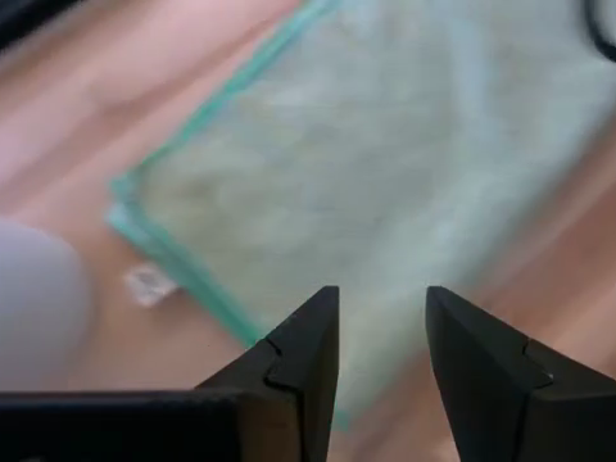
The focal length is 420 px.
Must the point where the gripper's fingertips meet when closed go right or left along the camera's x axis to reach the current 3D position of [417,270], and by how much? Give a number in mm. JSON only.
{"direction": "right", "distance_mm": 44}

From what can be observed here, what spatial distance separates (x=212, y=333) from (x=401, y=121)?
0.563 feet

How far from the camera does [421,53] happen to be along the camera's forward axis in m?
0.268

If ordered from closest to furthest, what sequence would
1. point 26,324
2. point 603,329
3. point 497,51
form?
point 26,324 → point 603,329 → point 497,51

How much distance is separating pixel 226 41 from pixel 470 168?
0.585ft

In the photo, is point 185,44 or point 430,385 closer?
point 430,385

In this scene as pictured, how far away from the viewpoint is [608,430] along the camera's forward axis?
0.040 metres

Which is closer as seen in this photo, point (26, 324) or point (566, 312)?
point (26, 324)

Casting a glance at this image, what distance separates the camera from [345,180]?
0.255 m

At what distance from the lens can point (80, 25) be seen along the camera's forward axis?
0.949 ft

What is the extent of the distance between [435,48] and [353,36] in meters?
0.055

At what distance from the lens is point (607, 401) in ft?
0.133

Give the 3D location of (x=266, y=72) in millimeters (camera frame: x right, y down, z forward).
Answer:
(-26, -102, 273)

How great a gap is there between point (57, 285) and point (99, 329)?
38mm

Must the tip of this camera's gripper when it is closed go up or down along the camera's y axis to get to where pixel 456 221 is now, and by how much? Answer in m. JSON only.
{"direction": "up", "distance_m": 0.026}

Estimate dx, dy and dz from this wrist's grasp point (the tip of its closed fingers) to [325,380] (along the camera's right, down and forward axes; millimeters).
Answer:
(-18, 8, -30)

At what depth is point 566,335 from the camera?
0.227 m

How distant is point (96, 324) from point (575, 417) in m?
0.255

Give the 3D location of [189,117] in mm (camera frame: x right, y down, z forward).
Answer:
(-74, -71, 270)

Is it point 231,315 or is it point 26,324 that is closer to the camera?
point 26,324

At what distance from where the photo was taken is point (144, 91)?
10.86 inches

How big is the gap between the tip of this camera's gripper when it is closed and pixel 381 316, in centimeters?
13.4

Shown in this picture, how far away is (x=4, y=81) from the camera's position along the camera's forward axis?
0.933 ft

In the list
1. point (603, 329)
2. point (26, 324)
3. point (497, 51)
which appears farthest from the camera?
point (497, 51)

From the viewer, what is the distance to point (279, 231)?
0.825 feet

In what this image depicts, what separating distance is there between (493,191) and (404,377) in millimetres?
124

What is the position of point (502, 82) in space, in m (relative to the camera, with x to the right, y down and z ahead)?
(0.127, -0.097, 0.260)
